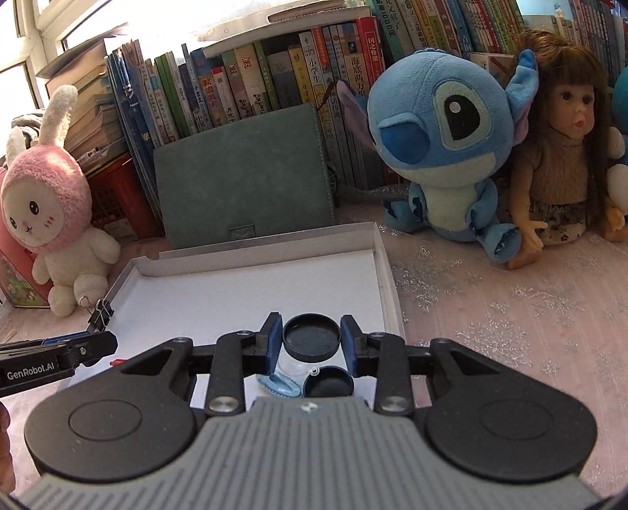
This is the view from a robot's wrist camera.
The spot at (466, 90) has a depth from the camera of 17 centimetres.
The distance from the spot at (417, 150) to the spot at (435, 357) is 18 centimetres.
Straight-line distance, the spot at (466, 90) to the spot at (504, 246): 13 centimetres.
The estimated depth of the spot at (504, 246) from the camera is 21 centimetres.
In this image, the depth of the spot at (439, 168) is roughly 22 centimetres.
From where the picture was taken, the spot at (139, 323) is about 27 centimetres away.
